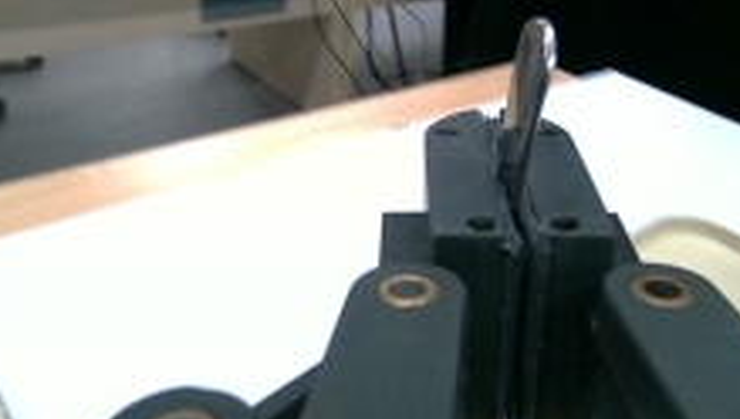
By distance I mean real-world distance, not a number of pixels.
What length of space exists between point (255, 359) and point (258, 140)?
26.1 cm

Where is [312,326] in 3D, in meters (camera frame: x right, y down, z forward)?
(-0.029, 0.058, 0.385)

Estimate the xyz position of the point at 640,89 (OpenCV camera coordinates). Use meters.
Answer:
(0.267, -0.118, 0.700)

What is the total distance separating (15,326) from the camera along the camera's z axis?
372 mm

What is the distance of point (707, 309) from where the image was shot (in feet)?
0.23

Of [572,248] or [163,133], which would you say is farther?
[163,133]

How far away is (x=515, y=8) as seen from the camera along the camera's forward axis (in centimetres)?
161.6

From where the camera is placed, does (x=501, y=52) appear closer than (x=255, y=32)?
Yes

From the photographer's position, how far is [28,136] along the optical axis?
179.3cm

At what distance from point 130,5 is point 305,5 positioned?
1.389 feet

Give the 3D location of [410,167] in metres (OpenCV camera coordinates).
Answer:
(0.030, -0.032, 0.534)

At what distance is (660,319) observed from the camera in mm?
68

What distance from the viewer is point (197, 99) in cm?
203.5

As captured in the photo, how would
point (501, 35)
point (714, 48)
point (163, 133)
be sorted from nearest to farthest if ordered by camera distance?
point (714, 48), point (501, 35), point (163, 133)

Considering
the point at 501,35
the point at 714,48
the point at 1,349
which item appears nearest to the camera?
the point at 1,349

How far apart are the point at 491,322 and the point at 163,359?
0.30 metres

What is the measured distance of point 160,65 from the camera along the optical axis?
7.266 ft

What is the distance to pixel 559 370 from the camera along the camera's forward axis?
84 mm

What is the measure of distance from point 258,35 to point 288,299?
182.3cm

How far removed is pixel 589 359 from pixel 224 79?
2.18 m

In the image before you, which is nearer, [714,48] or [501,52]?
[714,48]

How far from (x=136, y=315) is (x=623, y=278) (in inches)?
13.50

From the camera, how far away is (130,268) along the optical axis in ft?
1.36
